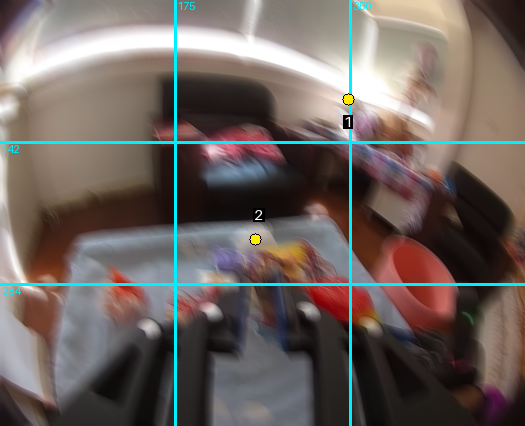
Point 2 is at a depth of thirty centimetres.
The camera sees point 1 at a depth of one hundred seventy-six centimetres.
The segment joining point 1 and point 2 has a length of two hundred twenty-three centimetres.
